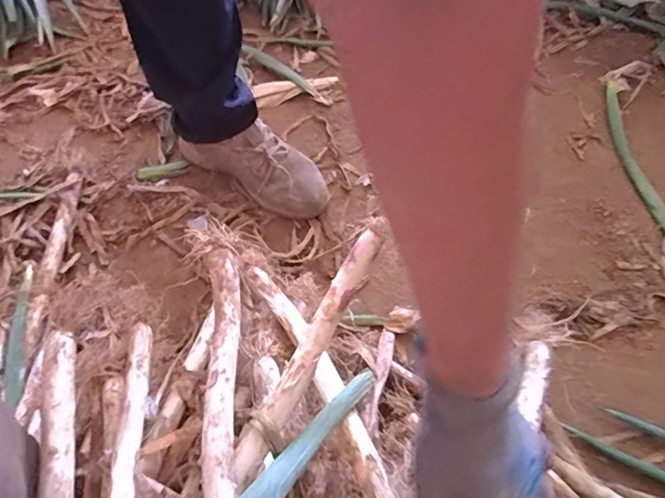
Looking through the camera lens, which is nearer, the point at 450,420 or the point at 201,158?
the point at 450,420

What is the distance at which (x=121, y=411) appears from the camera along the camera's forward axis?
0.363 meters

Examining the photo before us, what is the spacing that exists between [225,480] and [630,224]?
0.669 metres

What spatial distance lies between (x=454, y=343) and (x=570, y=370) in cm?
43.7

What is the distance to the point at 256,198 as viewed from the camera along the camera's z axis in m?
0.715

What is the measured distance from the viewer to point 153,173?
735mm

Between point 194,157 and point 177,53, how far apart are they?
0.588 feet

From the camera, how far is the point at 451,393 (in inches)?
9.95

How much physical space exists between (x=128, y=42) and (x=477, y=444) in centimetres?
93.8

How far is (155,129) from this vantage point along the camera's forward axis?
0.781 metres

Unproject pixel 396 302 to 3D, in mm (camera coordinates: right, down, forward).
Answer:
(85, 70, 626)

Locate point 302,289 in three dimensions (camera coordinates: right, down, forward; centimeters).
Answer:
(-3.2, 4.4, 52.0)

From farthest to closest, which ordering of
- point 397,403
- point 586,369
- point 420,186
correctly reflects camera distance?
point 586,369, point 397,403, point 420,186

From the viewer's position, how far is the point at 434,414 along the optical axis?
265 mm

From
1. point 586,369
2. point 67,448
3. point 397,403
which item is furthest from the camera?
point 586,369

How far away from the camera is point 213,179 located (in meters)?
0.730

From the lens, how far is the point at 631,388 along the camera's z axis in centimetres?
58.6

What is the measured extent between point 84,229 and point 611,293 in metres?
0.731

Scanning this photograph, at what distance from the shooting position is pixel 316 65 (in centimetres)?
87.8

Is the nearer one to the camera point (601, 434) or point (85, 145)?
point (601, 434)

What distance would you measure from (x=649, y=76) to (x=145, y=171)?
3.026 ft

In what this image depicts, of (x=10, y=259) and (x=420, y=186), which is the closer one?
(x=420, y=186)

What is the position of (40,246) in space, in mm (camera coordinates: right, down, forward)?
(-401, -3, 665)
